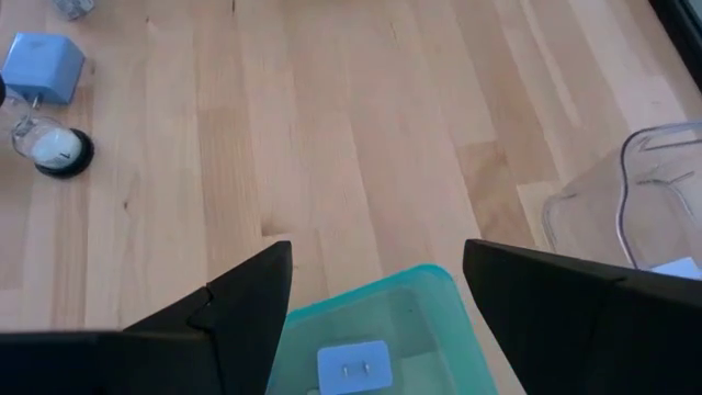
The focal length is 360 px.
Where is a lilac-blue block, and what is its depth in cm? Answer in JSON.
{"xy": [45, 59], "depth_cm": 31.2}
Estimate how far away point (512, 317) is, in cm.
8.1
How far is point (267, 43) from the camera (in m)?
0.37
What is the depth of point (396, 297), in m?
0.29
